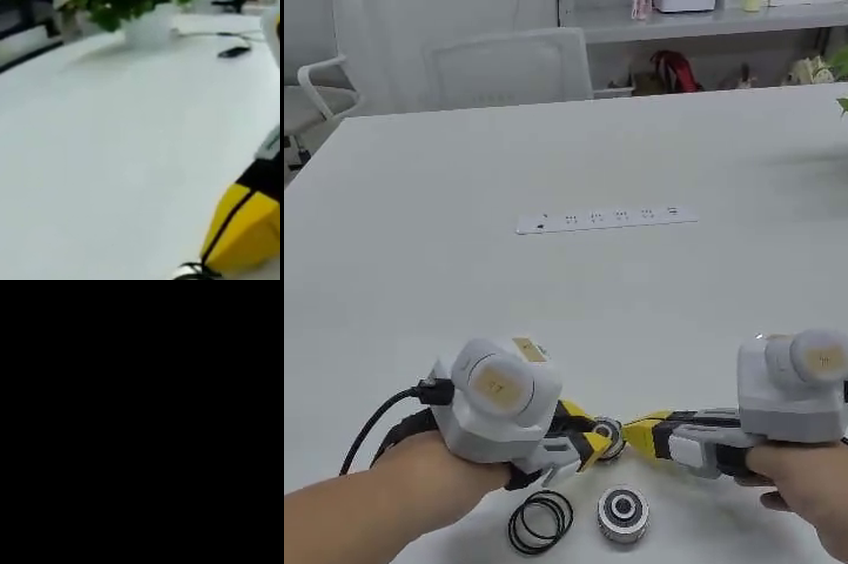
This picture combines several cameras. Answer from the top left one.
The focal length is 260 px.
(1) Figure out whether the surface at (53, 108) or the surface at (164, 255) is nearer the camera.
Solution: The surface at (164, 255).
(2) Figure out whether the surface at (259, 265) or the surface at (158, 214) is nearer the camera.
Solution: The surface at (259, 265).
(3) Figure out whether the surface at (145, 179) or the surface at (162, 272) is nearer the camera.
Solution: The surface at (162, 272).
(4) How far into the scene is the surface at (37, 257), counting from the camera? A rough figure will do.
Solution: 7 in.
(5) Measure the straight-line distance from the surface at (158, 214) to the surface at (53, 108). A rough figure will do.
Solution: 12 in.
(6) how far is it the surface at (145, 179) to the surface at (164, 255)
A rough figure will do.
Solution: 3 in.
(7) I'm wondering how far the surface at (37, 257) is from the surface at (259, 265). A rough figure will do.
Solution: 6 in.
